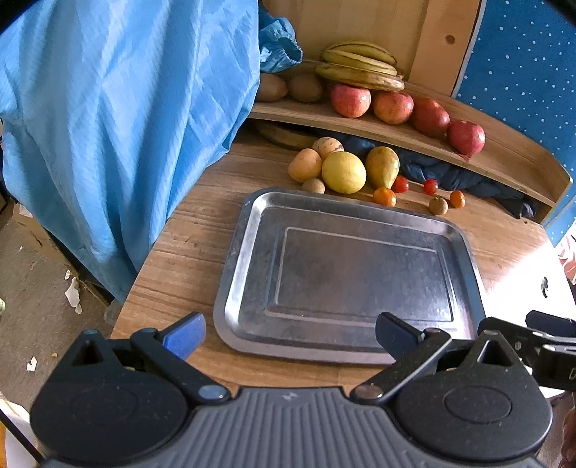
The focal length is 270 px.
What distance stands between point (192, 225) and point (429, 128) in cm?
39.7

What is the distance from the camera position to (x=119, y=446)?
35mm

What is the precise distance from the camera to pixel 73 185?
0.676 feet

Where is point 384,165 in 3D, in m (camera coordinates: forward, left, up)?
(0.355, -0.136, 0.121)

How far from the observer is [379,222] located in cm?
33.8

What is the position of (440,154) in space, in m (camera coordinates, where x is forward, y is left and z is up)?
(0.364, -0.243, 0.155)

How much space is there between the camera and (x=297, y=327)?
24.5cm

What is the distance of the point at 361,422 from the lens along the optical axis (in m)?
0.049

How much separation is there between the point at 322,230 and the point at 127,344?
0.264 metres

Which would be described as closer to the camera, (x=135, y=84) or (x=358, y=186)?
(x=135, y=84)

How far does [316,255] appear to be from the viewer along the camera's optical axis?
297 millimetres

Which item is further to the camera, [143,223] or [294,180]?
[294,180]

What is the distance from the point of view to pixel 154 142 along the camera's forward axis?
0.261m

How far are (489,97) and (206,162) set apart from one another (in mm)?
525

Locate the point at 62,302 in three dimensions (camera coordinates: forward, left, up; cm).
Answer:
(92.5, 109.9, -25.4)

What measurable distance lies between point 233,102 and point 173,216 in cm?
17.8

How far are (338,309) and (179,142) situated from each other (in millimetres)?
243

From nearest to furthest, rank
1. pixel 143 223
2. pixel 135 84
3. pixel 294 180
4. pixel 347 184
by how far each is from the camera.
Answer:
pixel 135 84 < pixel 143 223 < pixel 347 184 < pixel 294 180

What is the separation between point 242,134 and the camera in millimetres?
445

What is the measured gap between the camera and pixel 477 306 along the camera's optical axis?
264 mm

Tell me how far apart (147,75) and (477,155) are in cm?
52.8

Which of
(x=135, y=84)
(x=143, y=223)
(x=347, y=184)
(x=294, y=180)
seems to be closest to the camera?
(x=135, y=84)
